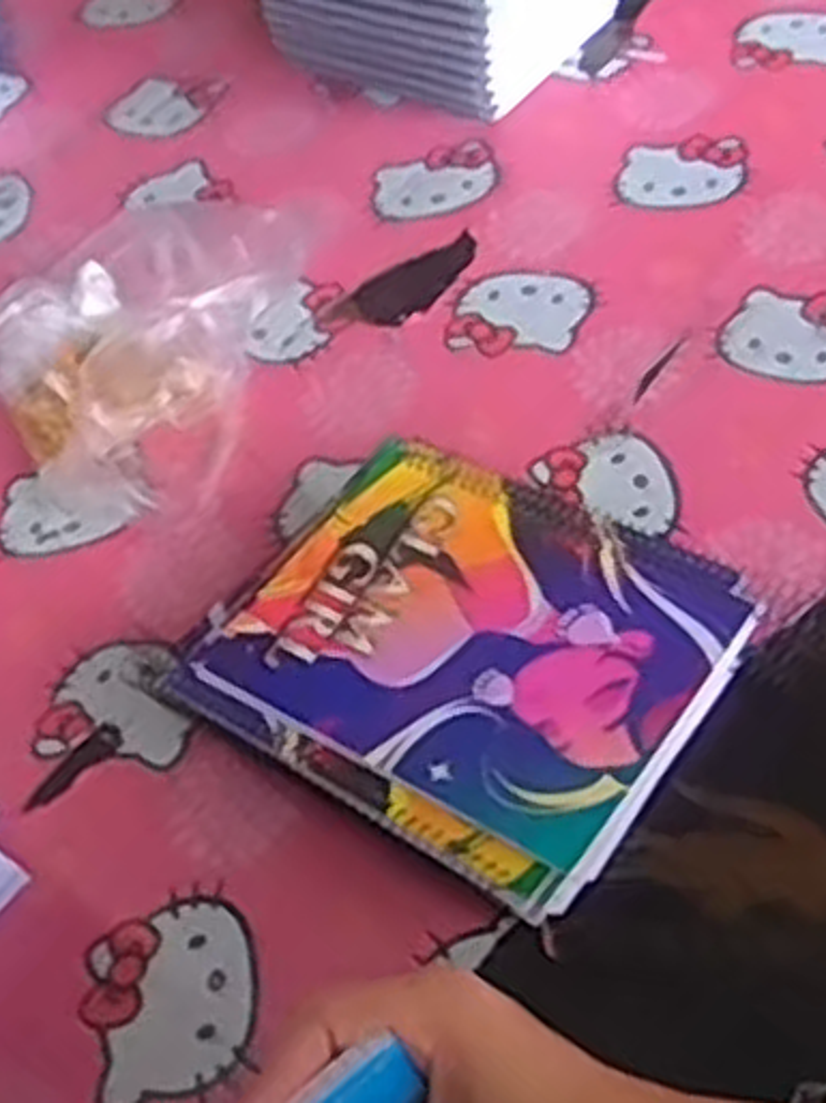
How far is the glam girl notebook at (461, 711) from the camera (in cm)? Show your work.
Endpoints: (293, 540), (663, 777)
Real span ≈ 18.9 cm
Span in pixels = sqrt((663 - 293)^2 + (777 - 540)^2) = 439 px
Focal length ≈ 1420 px
Distance from the camera = focal length * real span / span in pixels = 1420 * 18.9 / 439 = 61.1 cm
